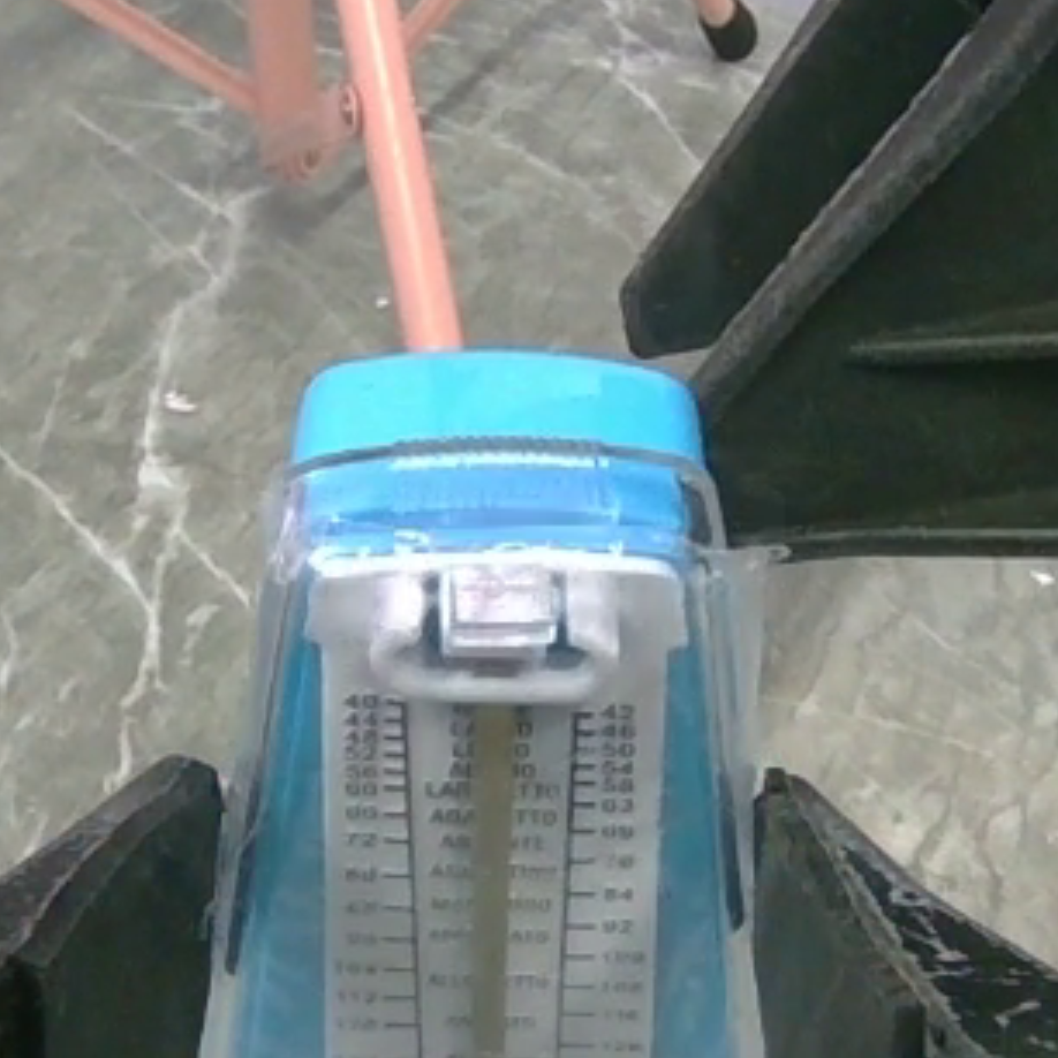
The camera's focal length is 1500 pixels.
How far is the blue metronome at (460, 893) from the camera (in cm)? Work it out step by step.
True size ~ 4.5 cm
Edge pixels: (219, 892), (741, 896)
Size in pixels = sqrt((741 - 219)**2 + (896 - 892)**2) = 522 px
Distance = focal length * true size / size in pixels = 1500 * 4.5 / 522 = 12.9 cm
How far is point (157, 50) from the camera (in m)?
0.446
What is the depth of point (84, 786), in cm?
34.7
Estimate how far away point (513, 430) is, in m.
0.125
